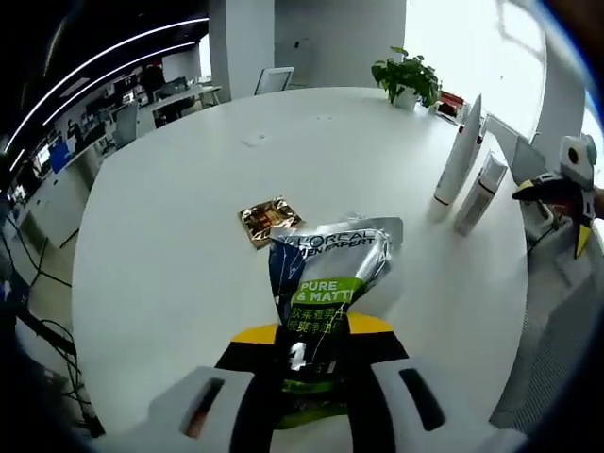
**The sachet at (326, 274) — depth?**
0.117 meters.

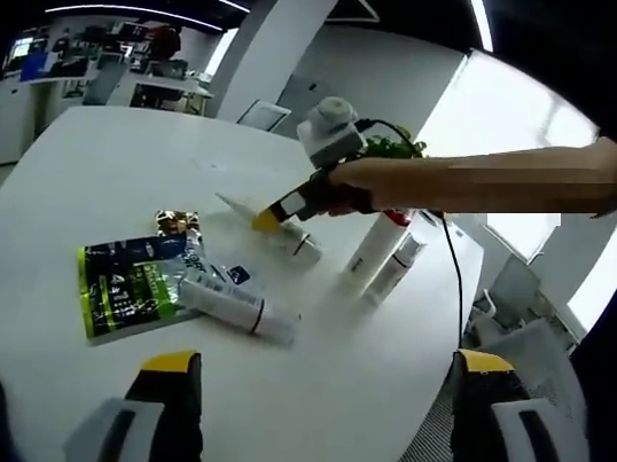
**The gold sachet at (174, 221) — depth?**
0.289 meters.

